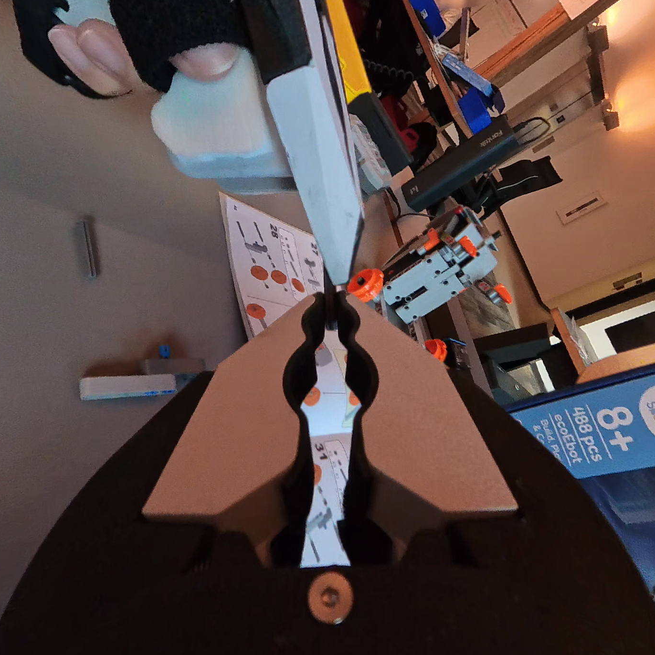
the spot at 210,427–the spot at 221,499 distance (centimetres): 2
the spot at 21,372 depth from viewpoint (centimetres): 16
closest between the spot at 389,100 and the spot at 221,499: spot at 221,499
camera depth of the spot at 404,442 (centimetres): 8
proximity winner the spot at 210,427 vs the spot at 30,181: spot at 210,427
the spot at 457,220 distance from lens (centimetres): 38
range the spot at 404,442 to the spot at 21,372 (centimetres): 16
straight-line distance the spot at 389,100 to the spot at 457,220 (centimetres): 307
